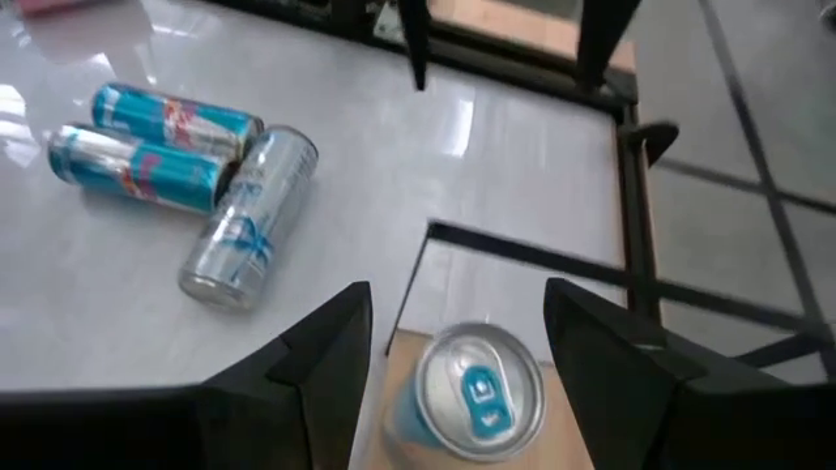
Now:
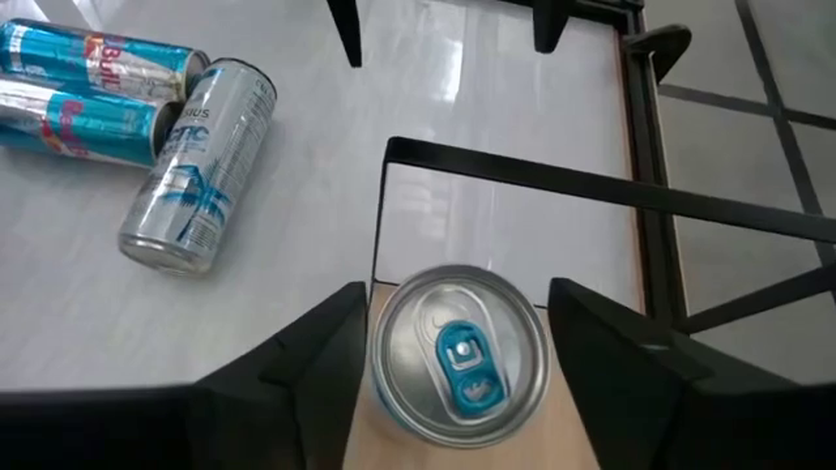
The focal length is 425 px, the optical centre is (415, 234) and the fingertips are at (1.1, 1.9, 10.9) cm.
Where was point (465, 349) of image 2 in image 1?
[482, 387]
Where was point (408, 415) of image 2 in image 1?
[440, 434]
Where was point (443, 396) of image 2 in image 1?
[465, 421]
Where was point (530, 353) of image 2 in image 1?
[531, 393]
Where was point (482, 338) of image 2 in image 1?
[496, 380]
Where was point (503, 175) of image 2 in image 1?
[517, 253]
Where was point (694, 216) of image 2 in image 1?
[679, 299]
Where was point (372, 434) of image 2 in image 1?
[384, 453]
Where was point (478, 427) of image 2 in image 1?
[491, 447]
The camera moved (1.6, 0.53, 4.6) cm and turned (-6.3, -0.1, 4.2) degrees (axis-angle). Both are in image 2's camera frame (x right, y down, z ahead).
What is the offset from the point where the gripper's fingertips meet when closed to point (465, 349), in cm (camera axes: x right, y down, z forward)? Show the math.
Same point in image 1: (482, 387)
Lens distortion: small
Without the rotation = (482, 387) rotated by (6.3, 0.1, -4.2) degrees = (490, 331)
Disparity in x = 490 - 465 = 25 px
Pixels from centre = 490 - 415 = 75 px
Depth = (focal length * move right - pixels from centre * move ahead) / disparity = (425 * 1.6 - 75 * 4.6) / 25 = (680 - 345) / 25 = 335 / 25 = 13.4 cm
Right of the camera = (x - centre x) * depth / focal length = (465 - 415) * 13.4 / 425 = 1.6 cm
Down from the camera = (y - centre y) * depth / focal length = (349 - 234) * 13.4 / 425 = 3.6 cm
From the fingertips = (right, down, depth) - fingertips = (1.6, 3.6, 13.4) - (1.1, 1.9, 10.9) = (0.5, 1.7, 2.5) cm
If I closed now, would that point be between the fingertips? no
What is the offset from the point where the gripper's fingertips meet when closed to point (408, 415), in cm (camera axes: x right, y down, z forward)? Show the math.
Same point in image 1: (440, 434)
Lens distortion: small
Without the rotation = (440, 434) rotated by (6.3, 0.1, -4.2) degrees = (452, 377)
Disparity in x = 452 - 408 = 44 px
Pixels from centre = 452 - 415 = 37 px
Depth = (focal length * move right - pixels from centre * move ahead) / disparity = (425 * 1.6 - 37 * 4.6) / 44 = (680 - 170.2) / 44 = 509.8 / 44 = 11.6 cm
Right of the camera = (x - centre x) * depth / focal length = (408 - 415) * 11.6 / 425 = -0.2 cm
Down from the camera = (y - centre y) * depth / focal length = (415 - 234) * 11.6 / 425 = 4.9 cm
From the fingertips = (right, down, depth) - fingertips = (-0.2, 4.9, 11.6) - (1.1, 1.9, 10.9) = (-1.3, 3.0, 0.7) cm
If I closed now, would that point be between the fingertips? no
